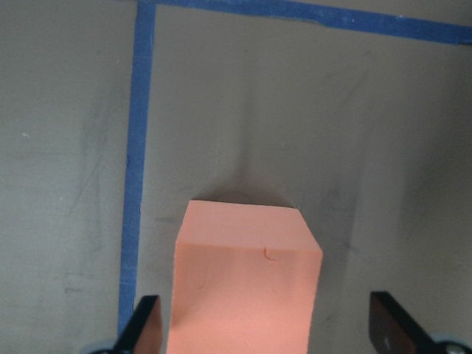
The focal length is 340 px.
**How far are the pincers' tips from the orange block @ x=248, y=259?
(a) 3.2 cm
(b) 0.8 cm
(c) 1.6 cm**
a

